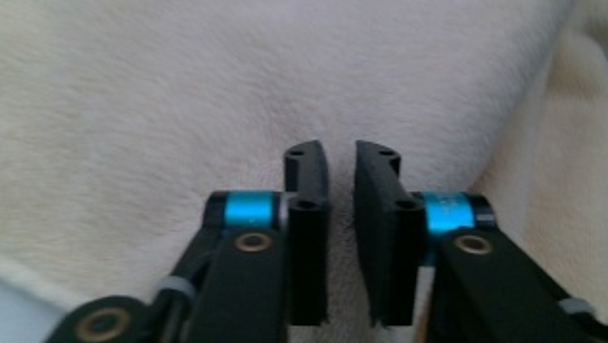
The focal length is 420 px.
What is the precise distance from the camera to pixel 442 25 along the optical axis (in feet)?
0.531

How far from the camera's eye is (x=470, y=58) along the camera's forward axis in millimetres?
151

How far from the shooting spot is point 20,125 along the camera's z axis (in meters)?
0.131

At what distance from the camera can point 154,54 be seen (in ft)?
0.506

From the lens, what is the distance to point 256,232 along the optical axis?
0.074 metres

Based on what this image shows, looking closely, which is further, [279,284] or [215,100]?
[215,100]

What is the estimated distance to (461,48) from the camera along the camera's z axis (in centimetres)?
15.4

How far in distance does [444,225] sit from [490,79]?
0.284 ft

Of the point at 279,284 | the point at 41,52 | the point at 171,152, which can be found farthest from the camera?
the point at 41,52

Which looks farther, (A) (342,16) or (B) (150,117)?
(A) (342,16)

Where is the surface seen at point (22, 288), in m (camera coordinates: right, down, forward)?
(-0.078, 0.032, 0.114)

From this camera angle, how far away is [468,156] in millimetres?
131

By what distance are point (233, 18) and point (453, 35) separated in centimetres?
8.6

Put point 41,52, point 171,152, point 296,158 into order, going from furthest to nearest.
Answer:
point 41,52 → point 171,152 → point 296,158

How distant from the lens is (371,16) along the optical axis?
0.165m

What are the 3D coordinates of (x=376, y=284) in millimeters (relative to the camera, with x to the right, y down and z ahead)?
(15, 23, 85)

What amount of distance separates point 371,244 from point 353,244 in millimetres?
20

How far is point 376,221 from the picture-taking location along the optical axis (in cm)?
8.3

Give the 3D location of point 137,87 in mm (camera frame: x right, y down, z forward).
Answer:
(-59, -30, 144)

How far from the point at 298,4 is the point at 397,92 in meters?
0.059

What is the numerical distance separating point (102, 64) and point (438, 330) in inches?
5.56

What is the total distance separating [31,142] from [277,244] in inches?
3.96
